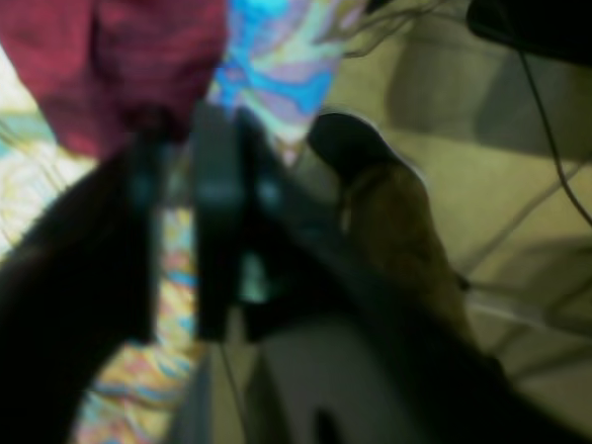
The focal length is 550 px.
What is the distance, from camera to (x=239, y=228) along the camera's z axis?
9.0cm

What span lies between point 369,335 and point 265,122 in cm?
9.1

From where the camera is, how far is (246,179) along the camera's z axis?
9.1 cm

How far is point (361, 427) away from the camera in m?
0.068

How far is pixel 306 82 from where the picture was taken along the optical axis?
14.0cm

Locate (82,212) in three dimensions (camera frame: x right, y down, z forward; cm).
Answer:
(-3.3, -0.1, 8.0)

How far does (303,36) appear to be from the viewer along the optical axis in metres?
0.131

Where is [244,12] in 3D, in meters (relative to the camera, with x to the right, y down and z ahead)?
(-0.012, -0.049, 0.124)

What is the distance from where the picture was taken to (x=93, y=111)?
123 mm

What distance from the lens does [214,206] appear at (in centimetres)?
8.7

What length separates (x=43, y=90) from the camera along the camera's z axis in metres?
0.124

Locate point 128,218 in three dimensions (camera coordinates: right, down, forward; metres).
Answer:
(-0.026, 0.000, 0.082)

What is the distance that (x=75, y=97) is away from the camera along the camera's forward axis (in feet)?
0.400

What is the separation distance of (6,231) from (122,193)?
0.340 feet
